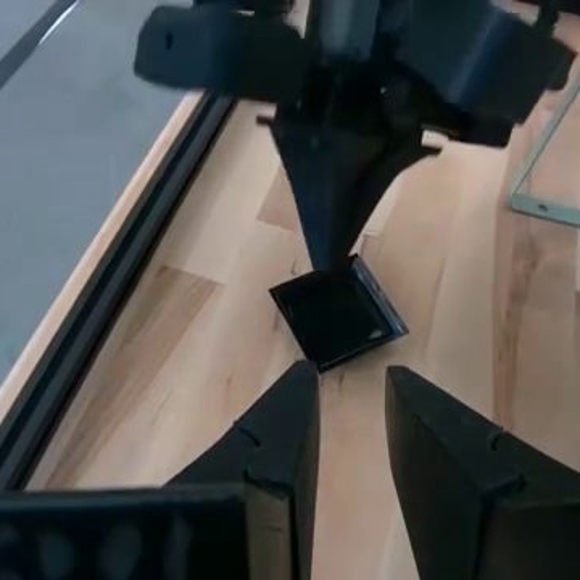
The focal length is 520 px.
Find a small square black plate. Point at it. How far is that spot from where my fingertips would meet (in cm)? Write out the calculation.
Where the fingertips would meet: pixel (359, 386), depth ≈ 11.0 cm
Small square black plate: pixel (339, 318), depth ≈ 31.0 cm
Ahead = object depth - fingertip depth = 31.0 - 11.0 = 20.0 cm
Right of the fingertips ≈ 0.7 cm
Down from the fingertips ≈ -0.5 cm
Straight-line distance = sqrt(ahead^2 + right^2 + down^2) = sqrt(20.0^2 + 0.7^2 + (-0.5)^2) = 20.0 cm
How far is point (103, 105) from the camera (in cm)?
150.0
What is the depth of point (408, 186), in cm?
37.9
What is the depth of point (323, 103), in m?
0.211
